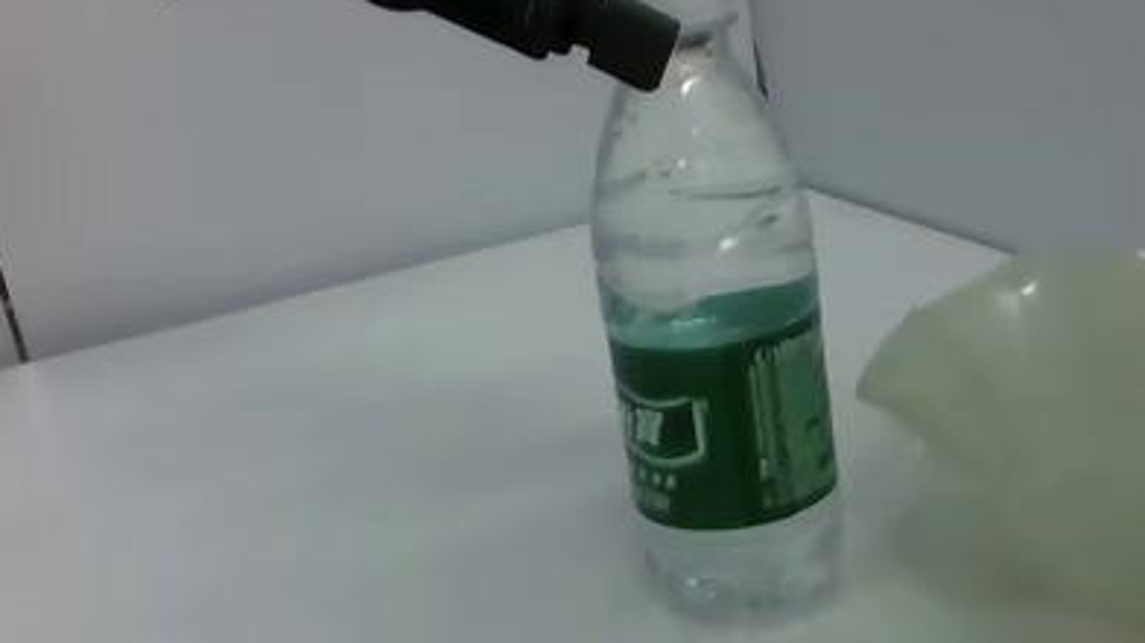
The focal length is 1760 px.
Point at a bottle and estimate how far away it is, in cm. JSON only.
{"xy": [699, 208], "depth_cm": 44.3}
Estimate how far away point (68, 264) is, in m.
0.849
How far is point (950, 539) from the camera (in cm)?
53.5
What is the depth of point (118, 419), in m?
0.745
